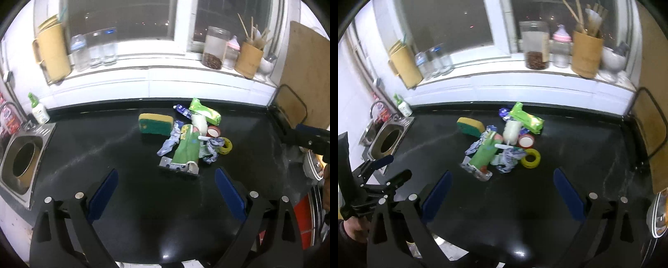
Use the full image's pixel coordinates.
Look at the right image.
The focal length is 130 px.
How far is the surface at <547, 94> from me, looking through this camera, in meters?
0.411 m
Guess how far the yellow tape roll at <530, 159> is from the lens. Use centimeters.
36.9 cm
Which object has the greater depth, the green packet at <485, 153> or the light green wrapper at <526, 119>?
the light green wrapper
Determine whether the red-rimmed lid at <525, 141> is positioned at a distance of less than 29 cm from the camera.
no
